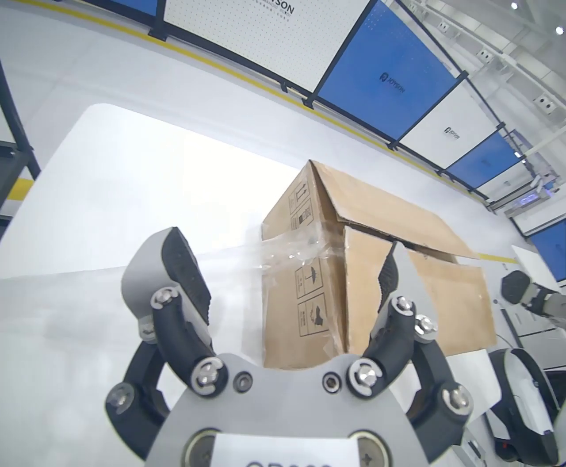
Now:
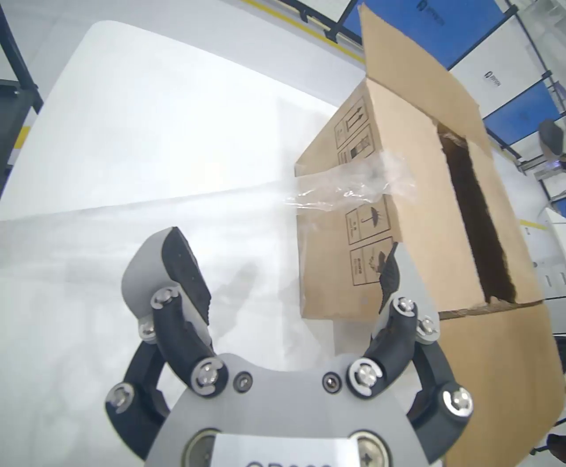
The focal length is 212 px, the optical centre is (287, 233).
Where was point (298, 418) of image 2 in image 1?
on the gripper
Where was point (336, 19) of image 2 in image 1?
[311, 90]
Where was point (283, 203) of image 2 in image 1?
[252, 259]
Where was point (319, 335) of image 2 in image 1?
hidden
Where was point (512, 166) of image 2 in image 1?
[481, 207]
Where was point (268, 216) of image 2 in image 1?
[238, 272]
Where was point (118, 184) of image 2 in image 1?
[108, 248]
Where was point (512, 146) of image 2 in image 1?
[478, 189]
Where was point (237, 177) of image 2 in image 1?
[212, 238]
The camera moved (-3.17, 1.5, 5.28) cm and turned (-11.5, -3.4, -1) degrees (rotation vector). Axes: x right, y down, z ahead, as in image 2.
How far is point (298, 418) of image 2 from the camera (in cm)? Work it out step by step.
Same point in image 1: it moves with the camera, so can't triangulate
Depth ≈ 4.9 cm
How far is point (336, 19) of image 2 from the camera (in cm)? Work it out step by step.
Same point in image 1: (311, 90)
Lens distortion: too large to triangulate
Depth ≈ 177.4 cm
